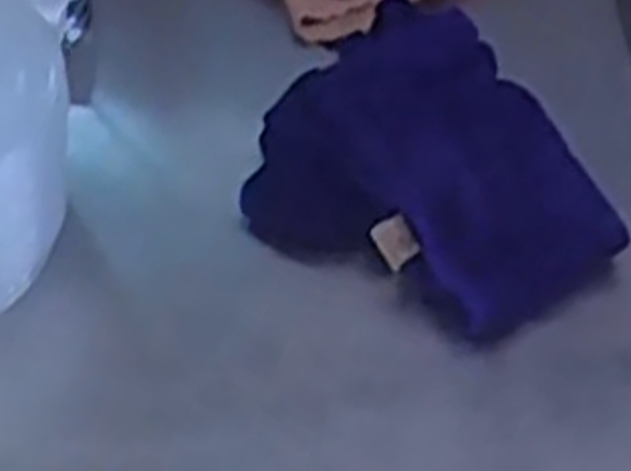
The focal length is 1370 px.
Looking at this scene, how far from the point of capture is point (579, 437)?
63.6cm

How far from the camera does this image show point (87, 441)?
0.637 m

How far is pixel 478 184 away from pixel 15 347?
25.1cm

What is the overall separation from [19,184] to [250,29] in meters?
0.242

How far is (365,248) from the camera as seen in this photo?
70.6cm

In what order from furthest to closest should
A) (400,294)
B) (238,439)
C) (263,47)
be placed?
(263,47) > (400,294) > (238,439)

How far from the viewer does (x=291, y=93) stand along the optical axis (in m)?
0.788

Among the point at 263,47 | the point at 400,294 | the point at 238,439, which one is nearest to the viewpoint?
the point at 238,439

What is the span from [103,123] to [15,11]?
4.62 inches

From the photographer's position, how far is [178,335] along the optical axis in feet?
2.170

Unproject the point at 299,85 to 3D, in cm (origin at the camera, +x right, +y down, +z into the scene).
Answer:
(-1.0, -8.6, 80.2)

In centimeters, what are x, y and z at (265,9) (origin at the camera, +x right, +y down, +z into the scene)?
(-3.2, -14.2, 87.4)

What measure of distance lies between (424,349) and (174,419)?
5.09 inches

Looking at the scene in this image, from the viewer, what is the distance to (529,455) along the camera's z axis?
24.91 inches

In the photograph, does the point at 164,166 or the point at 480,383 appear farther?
the point at 164,166

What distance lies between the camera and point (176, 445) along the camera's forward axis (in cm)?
62.7

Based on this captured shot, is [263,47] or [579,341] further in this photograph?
[263,47]

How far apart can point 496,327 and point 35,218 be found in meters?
0.242

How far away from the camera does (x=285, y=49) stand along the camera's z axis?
0.841m

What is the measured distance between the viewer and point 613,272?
72.3 centimetres

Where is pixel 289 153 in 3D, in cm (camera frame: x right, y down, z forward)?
(-1.4, -4.3, 72.7)

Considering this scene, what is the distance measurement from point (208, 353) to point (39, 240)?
0.384 feet
